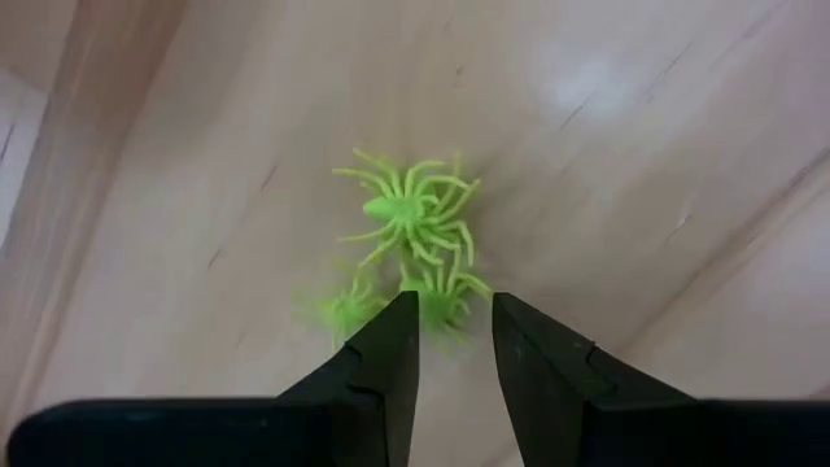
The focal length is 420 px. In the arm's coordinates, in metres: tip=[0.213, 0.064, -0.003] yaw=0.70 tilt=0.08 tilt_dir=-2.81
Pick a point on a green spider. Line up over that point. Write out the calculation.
Green spider: at (416, 213)
Going straight down, the gripper lands at: (457, 298)
Offset right in the image ≈ -0.011 m
Offset up in the image ≈ 0.026 m
Image right, in the arm's axes = (cos(yaw), sin(yaw)) = (cos(0.70), sin(0.70)) = (0.765, 0.644)
Image up, in the arm's axes = (-sin(yaw), cos(yaw)) = (-0.644, 0.765)
Move = offset right · image right + offset up · image up = -0.011 · (0.765, 0.644) + 0.026 · (-0.644, 0.765) = (-0.025, 0.013) m
Goal = tip + move = (0.213, 0.064) + (-0.025, 0.013) = (0.188, 0.077) m
Distance to move = √((-0.025)² + 0.013²) = 0.028 m
Lined up before the move (within 0.02 m)? 0.028 ≥ 0.02, so no
